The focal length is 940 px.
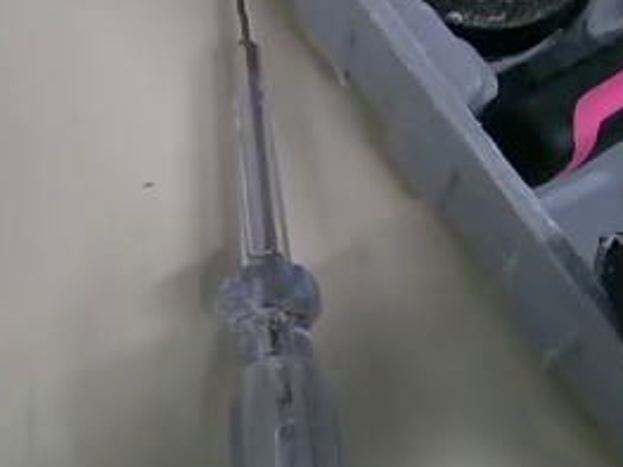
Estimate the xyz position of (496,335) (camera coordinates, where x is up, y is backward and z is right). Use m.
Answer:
(-0.013, -0.121, 0.023)

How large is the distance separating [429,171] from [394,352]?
24 mm

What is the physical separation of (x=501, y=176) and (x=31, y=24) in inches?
2.79

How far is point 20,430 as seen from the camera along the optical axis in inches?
4.18

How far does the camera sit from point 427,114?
0.395 ft

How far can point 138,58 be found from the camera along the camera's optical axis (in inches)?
5.24

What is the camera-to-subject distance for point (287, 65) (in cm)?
13.7

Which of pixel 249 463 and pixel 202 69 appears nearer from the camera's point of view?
pixel 249 463

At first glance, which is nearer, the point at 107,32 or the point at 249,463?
the point at 249,463

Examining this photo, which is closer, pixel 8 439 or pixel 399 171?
pixel 8 439

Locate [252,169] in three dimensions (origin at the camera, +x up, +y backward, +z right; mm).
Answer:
(9, -127, -8)

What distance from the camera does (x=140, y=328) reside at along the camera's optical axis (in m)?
0.114

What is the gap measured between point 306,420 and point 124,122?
4.8cm

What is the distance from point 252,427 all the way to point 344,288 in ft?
0.074

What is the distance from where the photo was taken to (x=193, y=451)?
0.108m

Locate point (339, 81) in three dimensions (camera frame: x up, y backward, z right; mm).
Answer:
(22, -138, 4)

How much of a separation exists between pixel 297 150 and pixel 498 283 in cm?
3.2

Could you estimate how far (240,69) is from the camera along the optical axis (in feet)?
0.442

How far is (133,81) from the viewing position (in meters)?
0.131

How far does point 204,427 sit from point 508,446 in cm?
3.6

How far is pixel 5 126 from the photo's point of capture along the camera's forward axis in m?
0.125
